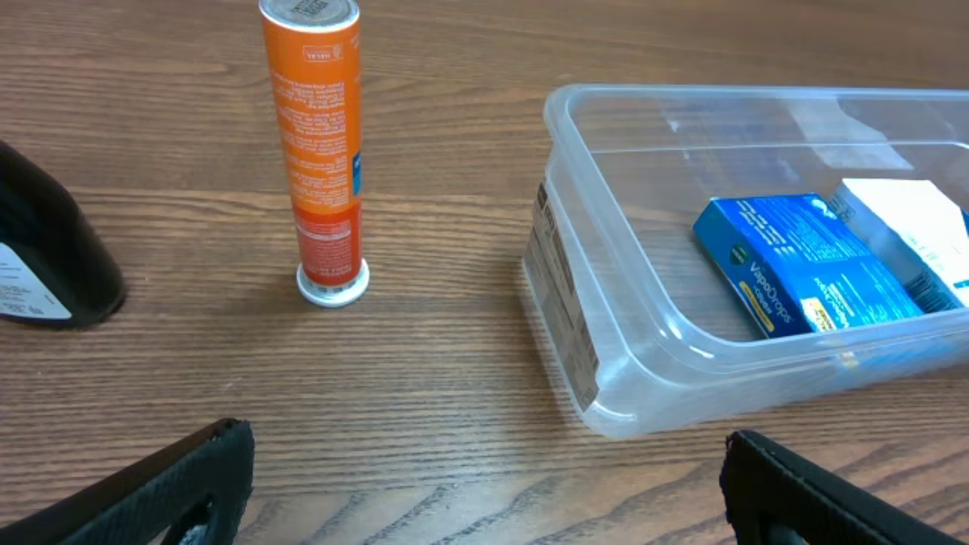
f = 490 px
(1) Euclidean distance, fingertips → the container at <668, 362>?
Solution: 9 cm, roughly.
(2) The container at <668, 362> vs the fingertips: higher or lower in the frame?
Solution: In the frame, the container at <668, 362> appears higher than the fingertips.
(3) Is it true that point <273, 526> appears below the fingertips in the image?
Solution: Yes.
